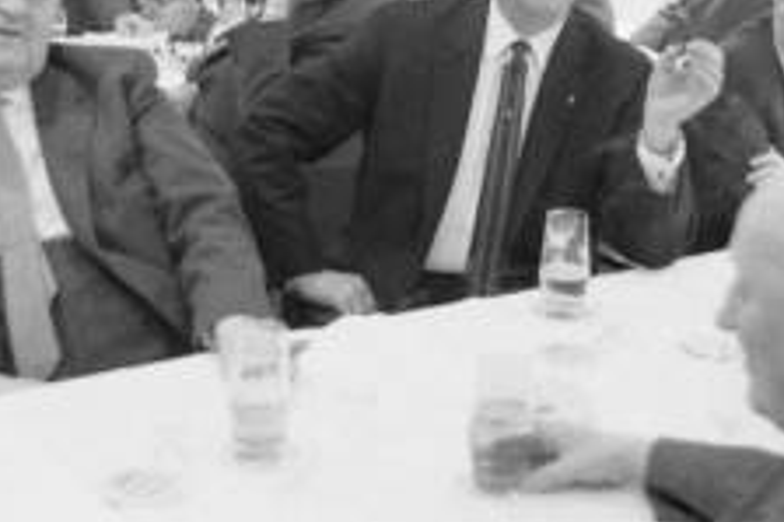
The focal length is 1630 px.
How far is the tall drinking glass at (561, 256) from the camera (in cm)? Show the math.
Edge pixels: (565, 207), (565, 318)
Physical size ≈ 17.3 cm
Size in the image = 318 - 207 = 111 px
Depth = focal length · physical size / size in the image = 1630 · 17.3 / 111 = 254.0 cm
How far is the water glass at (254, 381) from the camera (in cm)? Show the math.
Edge pixels: (252, 316), (258, 462)
Physical size ≈ 17.4 cm
Size in the image = √((258 - 252)² + (462 - 316)²) = 146 px
Depth = focal length · physical size / size in the image = 1630 · 17.4 / 146 = 194.3 cm
